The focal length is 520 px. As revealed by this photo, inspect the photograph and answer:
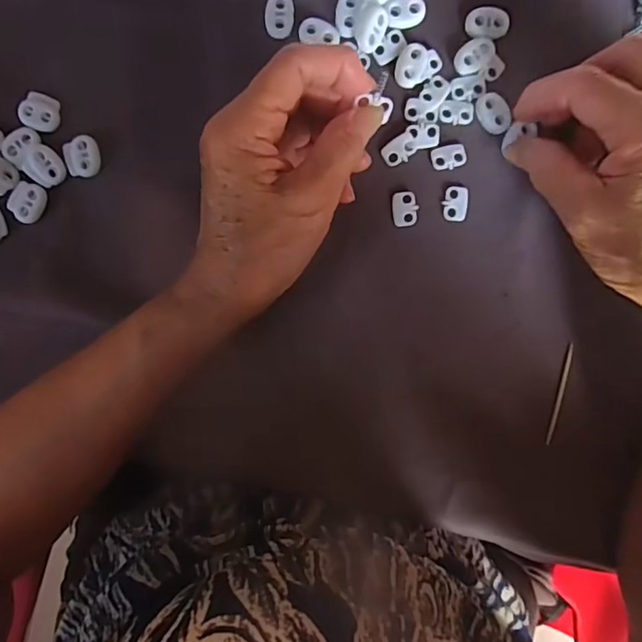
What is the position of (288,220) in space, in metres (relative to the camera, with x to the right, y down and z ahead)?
(-0.016, -0.044, 0.224)

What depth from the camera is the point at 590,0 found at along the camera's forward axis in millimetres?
300

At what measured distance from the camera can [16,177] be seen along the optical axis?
0.889 feet

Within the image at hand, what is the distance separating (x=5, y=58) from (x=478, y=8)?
0.258 m

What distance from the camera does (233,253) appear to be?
0.745ft

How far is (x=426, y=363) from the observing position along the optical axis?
1.022ft

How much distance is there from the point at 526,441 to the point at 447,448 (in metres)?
0.045

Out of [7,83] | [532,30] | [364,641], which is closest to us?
[364,641]

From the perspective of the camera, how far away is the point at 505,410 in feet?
1.038

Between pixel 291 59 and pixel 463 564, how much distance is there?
30.7 cm

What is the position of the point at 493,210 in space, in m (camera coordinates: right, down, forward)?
(0.093, -0.062, 0.304)

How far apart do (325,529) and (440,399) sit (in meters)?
0.102

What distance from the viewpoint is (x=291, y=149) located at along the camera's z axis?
26.5cm

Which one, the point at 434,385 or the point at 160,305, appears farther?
the point at 434,385

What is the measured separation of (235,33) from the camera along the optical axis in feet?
0.910

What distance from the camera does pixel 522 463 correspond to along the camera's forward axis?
1.041 ft

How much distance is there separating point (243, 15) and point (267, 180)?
0.118 metres

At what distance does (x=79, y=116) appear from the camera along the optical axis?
27.4cm

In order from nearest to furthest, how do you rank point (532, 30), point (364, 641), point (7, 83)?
1. point (364, 641)
2. point (7, 83)
3. point (532, 30)

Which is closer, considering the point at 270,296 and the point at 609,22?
the point at 270,296

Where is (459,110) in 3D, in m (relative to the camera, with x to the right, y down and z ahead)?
(0.073, -0.115, 0.297)

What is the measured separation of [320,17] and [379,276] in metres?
0.144
